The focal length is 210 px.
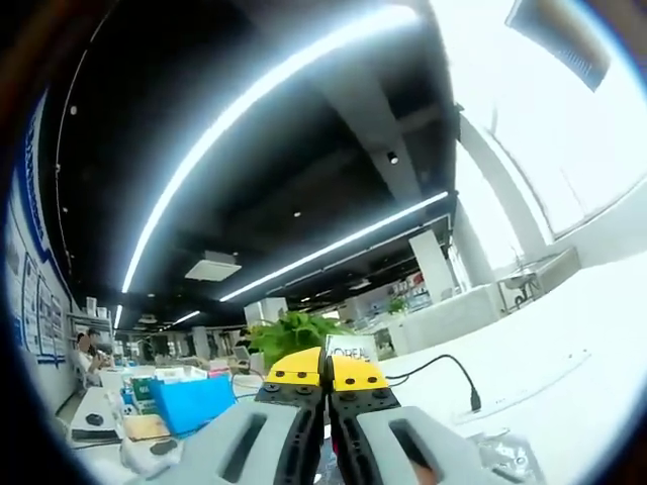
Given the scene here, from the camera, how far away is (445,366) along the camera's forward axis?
0.493 m

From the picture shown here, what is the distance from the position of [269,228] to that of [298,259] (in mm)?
1261

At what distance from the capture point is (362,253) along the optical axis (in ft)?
15.822

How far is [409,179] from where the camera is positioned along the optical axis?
3.126 m

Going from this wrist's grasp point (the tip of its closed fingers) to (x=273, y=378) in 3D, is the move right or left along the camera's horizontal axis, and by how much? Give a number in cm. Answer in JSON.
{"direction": "left", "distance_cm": 3.7}

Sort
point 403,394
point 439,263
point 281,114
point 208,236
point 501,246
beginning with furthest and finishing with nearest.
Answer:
point 439,263 > point 208,236 > point 501,246 > point 281,114 > point 403,394

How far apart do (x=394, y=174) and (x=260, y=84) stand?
227.6 cm

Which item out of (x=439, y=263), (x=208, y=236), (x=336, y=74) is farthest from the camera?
(x=439, y=263)

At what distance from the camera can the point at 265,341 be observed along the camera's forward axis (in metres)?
0.621

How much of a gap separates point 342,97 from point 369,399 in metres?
2.246

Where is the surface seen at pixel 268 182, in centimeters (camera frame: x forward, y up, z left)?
(249.7, 84.4, 84.7)

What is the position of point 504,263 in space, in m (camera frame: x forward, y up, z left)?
(2.508, -0.202, -2.549)

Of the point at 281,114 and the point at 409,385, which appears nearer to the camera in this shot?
the point at 409,385

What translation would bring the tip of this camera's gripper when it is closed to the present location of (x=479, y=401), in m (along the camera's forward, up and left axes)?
(0.092, -0.189, -0.219)

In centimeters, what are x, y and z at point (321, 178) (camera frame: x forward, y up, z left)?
(271.1, 94.1, 18.8)

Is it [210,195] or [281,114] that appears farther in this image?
[210,195]

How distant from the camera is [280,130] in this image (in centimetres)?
191.2

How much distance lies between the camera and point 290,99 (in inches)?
63.91

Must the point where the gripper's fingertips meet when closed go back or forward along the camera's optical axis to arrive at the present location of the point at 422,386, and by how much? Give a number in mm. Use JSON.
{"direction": "forward", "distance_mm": 297}

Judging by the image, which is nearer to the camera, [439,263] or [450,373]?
[450,373]

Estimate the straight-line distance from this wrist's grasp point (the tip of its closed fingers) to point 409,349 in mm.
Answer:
927

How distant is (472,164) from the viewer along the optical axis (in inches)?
95.27

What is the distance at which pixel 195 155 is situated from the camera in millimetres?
1483

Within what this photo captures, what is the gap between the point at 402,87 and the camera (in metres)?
1.727

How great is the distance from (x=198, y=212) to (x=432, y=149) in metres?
3.425

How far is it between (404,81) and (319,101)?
0.944 meters

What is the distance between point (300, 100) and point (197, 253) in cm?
296.3
